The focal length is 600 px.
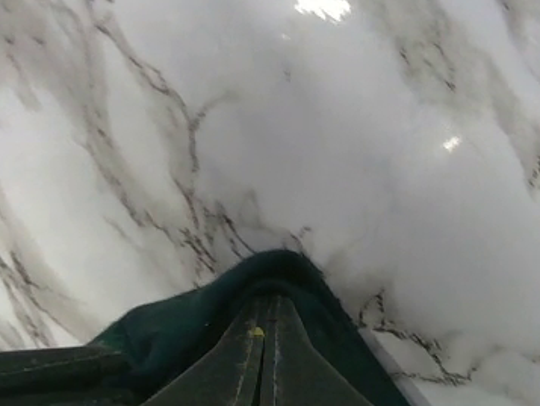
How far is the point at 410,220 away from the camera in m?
0.137

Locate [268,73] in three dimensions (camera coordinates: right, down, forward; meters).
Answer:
(0.000, -0.031, 0.145)

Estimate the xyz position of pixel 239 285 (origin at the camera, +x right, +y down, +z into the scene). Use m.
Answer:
(-0.008, 0.021, 0.150)

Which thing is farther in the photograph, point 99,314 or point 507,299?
point 99,314

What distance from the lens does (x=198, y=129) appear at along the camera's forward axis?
162 millimetres

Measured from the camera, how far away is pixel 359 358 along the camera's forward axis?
0.497 feet

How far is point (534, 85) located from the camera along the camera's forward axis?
0.114 metres

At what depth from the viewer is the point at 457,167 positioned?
0.127m

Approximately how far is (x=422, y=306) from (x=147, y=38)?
10.0 centimetres

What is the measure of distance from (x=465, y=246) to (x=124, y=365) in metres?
0.077

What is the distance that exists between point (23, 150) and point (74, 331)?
0.069m

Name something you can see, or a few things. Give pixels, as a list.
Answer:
- folded teal tie [171, 332]

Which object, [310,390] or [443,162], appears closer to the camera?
[310,390]

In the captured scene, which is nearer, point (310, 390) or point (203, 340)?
point (310, 390)

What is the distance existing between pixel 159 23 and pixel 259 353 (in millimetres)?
95

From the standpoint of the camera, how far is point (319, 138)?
0.469ft

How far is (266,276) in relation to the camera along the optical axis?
0.153m

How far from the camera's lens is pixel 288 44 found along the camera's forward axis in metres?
0.140
